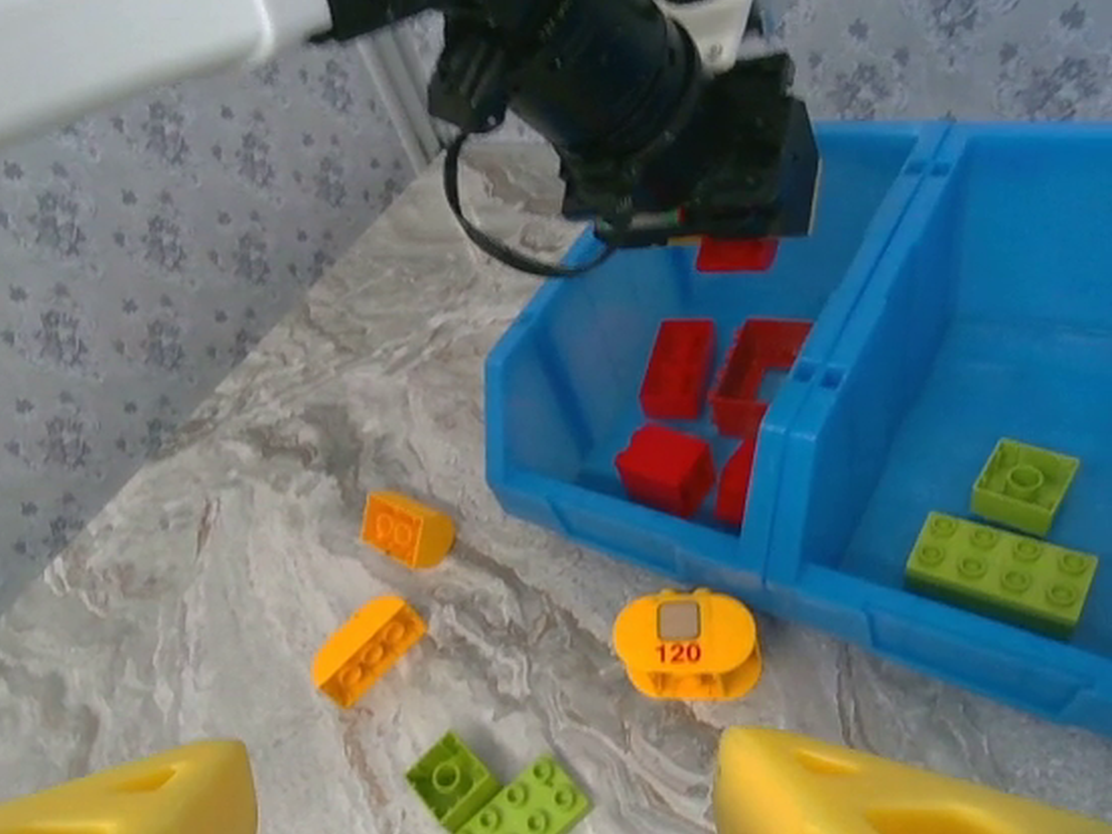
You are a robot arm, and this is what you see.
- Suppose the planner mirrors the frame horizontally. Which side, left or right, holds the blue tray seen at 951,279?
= left
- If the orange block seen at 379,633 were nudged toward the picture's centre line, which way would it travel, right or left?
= right
